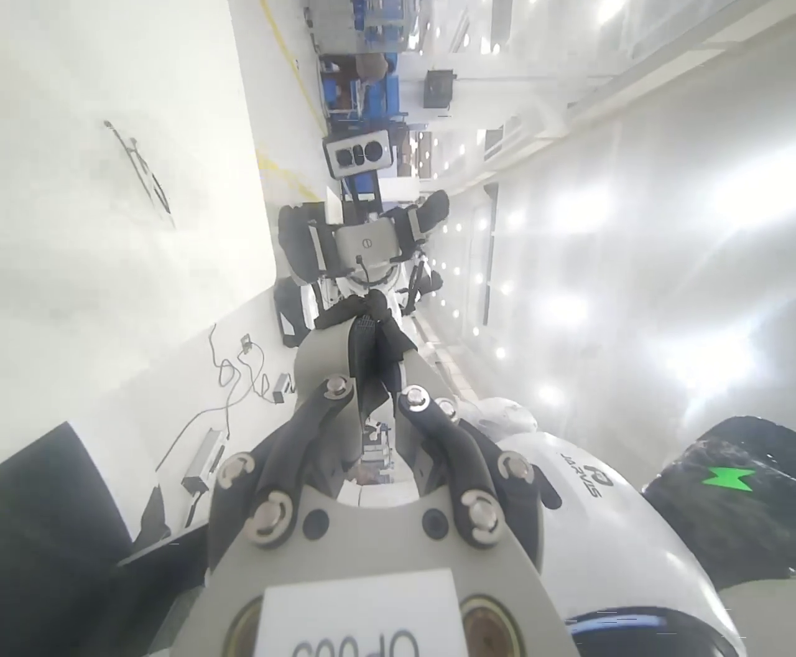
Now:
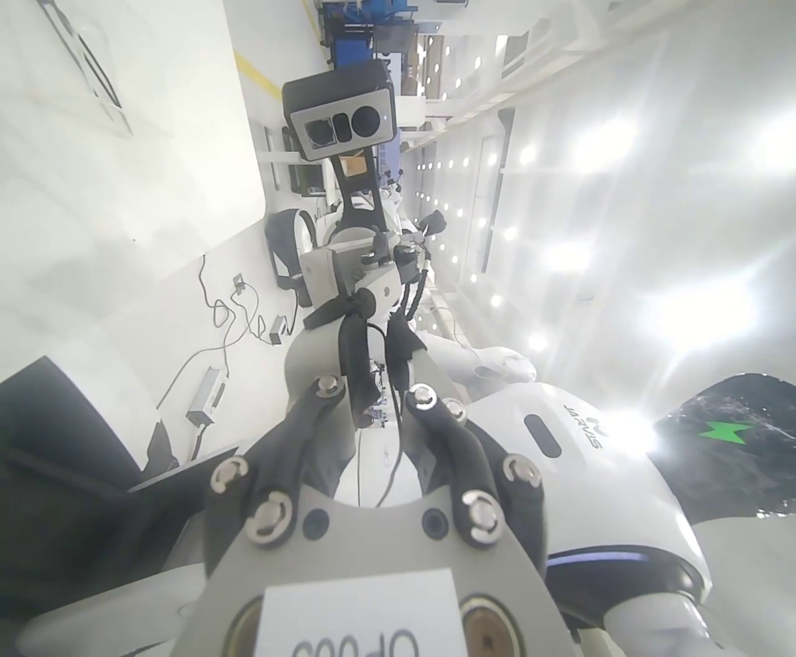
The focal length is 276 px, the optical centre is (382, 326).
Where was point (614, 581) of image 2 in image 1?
[636, 655]
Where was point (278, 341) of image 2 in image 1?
[281, 399]
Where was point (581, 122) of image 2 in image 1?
[559, 192]
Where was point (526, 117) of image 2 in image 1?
[509, 189]
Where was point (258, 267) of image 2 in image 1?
[265, 327]
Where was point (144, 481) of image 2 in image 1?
[135, 553]
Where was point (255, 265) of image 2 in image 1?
[263, 326]
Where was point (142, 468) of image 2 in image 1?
[133, 538]
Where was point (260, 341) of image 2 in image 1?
[263, 400]
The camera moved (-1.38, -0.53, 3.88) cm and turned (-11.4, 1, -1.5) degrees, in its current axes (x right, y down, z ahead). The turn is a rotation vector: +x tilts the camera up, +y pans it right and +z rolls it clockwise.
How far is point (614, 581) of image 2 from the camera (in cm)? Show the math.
In image 1: (636, 655)
Lens distortion: small
Corrected for the turn = (636, 655) rotated by (11.4, -1, 1.5) degrees = (577, 548)
Shift in x = 577 − 614 = -37 px
Pixels from centre = 577 − 382 = 195 px
Depth = (focal length × move right − pixels from centre × move ahead) ÷ shift = (276 × (-1.38) − 195 × 3.88) ÷ (-37) = (-380.88 − 756.6) ÷ (-37) = -1137.48 ÷ (-37) = 30.7 cm
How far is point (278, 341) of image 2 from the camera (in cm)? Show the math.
In image 1: (281, 399)
Lens distortion: small
Corrected for the turn = (281, 399) rotated by (11.4, -1, 1.5) degrees = (278, 340)
Shift in y = 340 − 341 = -1 px, too small to triangulate
Depth by eye ≈ 252.3 cm
